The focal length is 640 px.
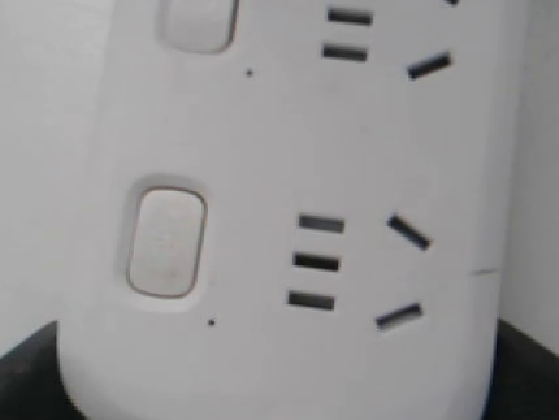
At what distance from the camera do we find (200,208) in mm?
100

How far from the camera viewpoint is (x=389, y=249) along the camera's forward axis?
0.098 m

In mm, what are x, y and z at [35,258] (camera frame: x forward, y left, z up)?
(131, 50, -10)

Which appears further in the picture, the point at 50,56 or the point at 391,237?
the point at 50,56

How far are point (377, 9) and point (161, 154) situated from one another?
4.2 centimetres

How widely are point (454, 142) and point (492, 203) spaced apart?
11 mm

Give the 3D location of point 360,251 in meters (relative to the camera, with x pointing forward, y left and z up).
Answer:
(0.098, -0.012, -0.006)

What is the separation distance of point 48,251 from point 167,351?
0.158 feet

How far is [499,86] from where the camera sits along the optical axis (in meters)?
0.104

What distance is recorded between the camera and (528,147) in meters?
0.134

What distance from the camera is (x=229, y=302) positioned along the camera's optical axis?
97mm

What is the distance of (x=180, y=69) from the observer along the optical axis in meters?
0.105

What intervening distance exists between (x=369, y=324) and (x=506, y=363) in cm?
2.4

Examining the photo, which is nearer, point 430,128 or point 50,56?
point 430,128

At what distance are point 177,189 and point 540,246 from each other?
0.076 m

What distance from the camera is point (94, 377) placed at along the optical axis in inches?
3.81

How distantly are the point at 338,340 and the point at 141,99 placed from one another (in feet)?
0.162

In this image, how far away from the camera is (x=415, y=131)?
0.102 meters

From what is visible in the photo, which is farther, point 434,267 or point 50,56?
point 50,56

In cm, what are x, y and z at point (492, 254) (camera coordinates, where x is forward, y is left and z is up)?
(9.9, -3.2, -0.7)

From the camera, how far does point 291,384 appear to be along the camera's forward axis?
0.313 ft
